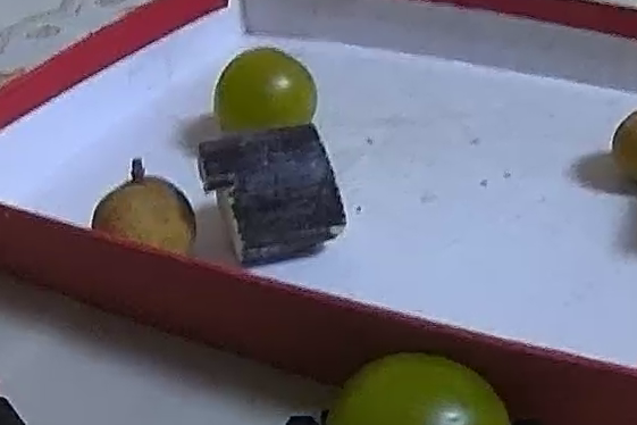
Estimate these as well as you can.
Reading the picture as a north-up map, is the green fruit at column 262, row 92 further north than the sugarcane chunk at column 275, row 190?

yes

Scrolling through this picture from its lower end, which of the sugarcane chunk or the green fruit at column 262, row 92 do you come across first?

the sugarcane chunk

